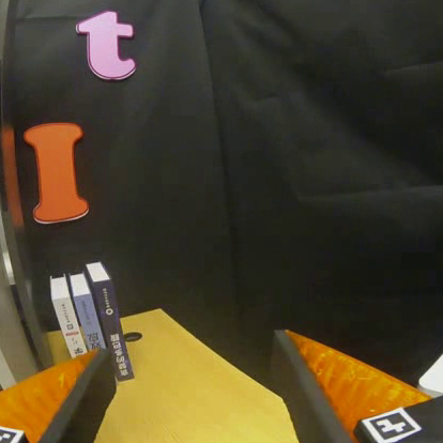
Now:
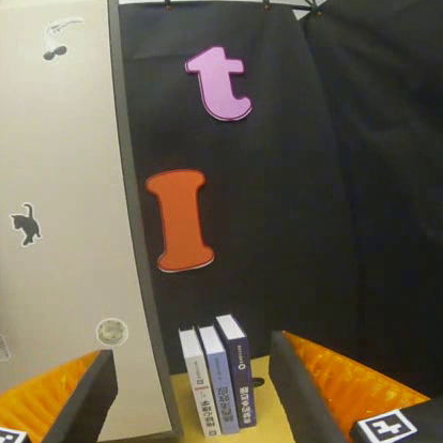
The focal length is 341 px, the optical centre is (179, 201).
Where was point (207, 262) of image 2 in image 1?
[81, 215]
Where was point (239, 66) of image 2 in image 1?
[128, 31]
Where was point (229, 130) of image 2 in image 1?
[111, 89]
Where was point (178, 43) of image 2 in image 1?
[74, 6]
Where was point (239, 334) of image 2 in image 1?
[104, 278]
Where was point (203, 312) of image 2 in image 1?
[75, 261]
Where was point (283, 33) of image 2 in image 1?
[178, 4]
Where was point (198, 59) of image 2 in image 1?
[89, 21]
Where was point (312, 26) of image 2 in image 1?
[210, 0]
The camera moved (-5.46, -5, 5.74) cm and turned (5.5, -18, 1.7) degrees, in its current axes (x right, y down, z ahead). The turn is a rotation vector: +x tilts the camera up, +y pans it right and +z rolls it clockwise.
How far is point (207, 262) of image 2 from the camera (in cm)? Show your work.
Match in image 1: (81, 215)
Lens distortion: too large to triangulate
Estimated depth ≈ 106.7 cm
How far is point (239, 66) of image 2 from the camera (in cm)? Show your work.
Match in image 1: (128, 31)
Lens distortion: too large to triangulate
Estimated depth ≈ 114.2 cm
